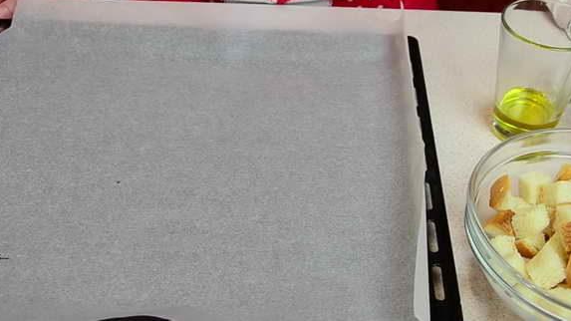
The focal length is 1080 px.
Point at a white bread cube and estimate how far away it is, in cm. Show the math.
Location: (548, 264)
Edges: (540, 286), (558, 235)
Size in pixels = √((558 - 540)² + (286 - 235)²) = 54 px
Physical size ≈ 4.0 cm
Distance = focal length · physical size / size in pixels = 1080 · 4.0 / 54 = 80.0 cm
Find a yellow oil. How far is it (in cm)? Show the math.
Location: (523, 113)
Edges: (493, 118), (555, 107)
Size in pixels = √((555 - 493)² + (118 - 107)²) = 63 px
Physical size ≈ 5.7 cm
Distance = focal length · physical size / size in pixels = 1080 · 5.7 / 63 = 97.7 cm
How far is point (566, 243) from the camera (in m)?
0.817
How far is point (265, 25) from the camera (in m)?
1.074
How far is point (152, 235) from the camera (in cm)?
88.5
